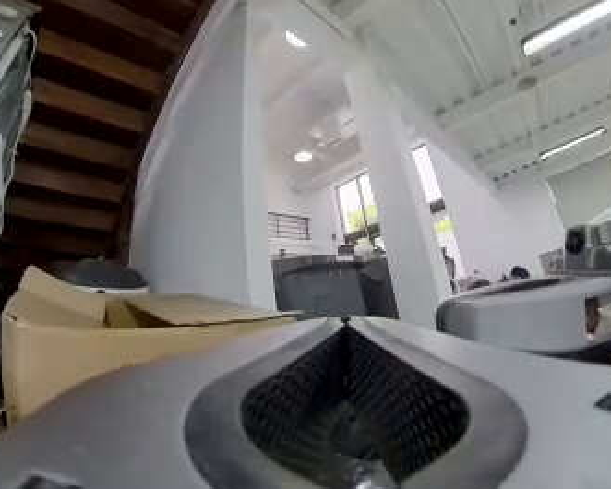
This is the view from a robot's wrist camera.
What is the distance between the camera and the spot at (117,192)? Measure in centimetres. About 194.7 centimetres
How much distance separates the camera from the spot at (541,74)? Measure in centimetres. About 196.4 centimetres
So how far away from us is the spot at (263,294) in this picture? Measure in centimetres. About 91.4 centimetres
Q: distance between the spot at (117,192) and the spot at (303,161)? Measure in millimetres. About 2405 millimetres
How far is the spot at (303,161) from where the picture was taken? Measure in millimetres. About 3721 millimetres
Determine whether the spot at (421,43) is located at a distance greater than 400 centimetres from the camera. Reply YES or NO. NO
